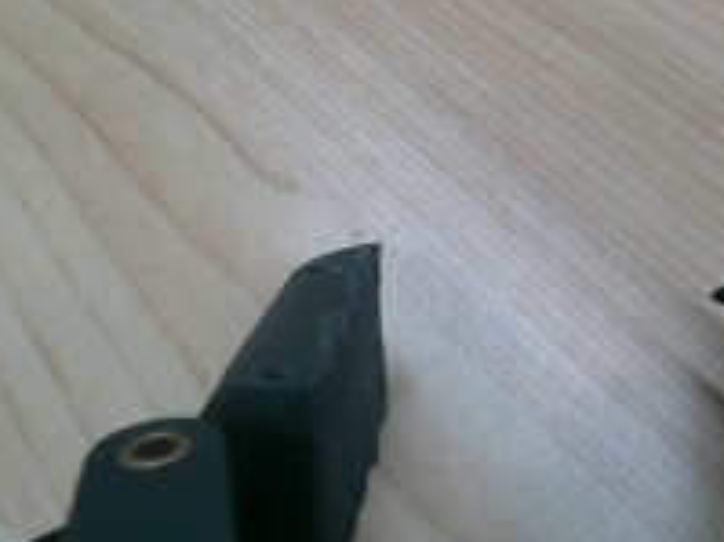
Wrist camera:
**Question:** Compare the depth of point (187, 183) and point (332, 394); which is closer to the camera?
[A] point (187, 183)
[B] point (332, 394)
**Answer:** [B]

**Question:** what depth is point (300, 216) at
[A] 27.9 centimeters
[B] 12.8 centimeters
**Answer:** [B]

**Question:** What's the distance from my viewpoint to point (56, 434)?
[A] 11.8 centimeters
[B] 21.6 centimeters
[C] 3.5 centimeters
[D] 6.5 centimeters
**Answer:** [A]

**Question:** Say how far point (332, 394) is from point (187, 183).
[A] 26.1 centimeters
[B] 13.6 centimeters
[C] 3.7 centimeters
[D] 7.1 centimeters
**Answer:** [D]

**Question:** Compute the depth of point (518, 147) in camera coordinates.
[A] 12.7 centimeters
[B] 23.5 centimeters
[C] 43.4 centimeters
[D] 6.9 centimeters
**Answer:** [A]

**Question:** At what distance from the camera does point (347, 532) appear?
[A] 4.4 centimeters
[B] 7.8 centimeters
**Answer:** [B]

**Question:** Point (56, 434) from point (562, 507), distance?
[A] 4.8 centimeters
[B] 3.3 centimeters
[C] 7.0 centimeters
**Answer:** [C]

